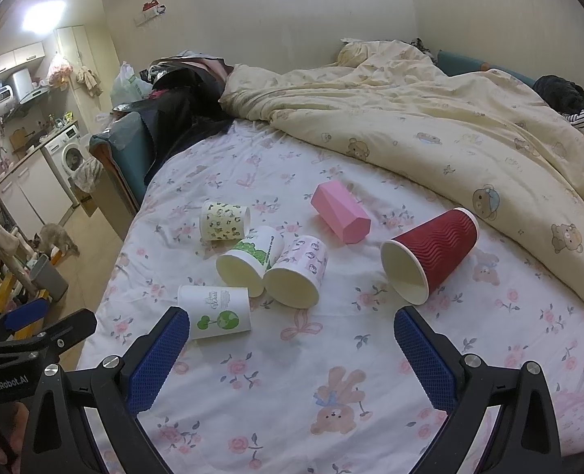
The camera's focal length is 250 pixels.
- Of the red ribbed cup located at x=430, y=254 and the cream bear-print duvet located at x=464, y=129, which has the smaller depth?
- That's the red ribbed cup.
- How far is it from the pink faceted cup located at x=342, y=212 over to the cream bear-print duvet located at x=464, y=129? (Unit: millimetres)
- My estimate is 399 mm.
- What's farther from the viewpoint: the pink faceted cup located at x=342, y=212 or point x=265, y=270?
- The pink faceted cup located at x=342, y=212 is deeper.
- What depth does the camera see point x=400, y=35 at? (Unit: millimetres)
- Its depth is about 1089 mm.
